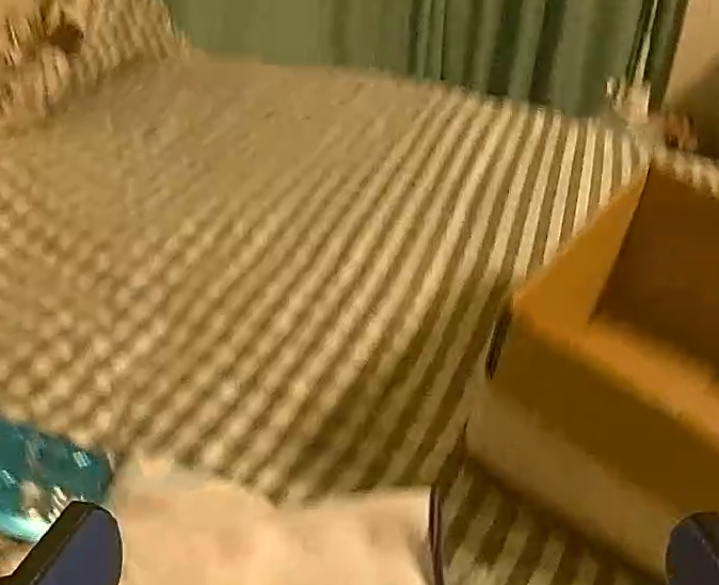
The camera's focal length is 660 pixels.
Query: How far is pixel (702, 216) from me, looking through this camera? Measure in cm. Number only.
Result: 34.3
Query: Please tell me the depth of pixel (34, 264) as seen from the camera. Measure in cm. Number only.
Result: 43.4
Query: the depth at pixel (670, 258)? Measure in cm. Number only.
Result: 36.9
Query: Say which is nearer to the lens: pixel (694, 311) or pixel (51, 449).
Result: pixel (51, 449)
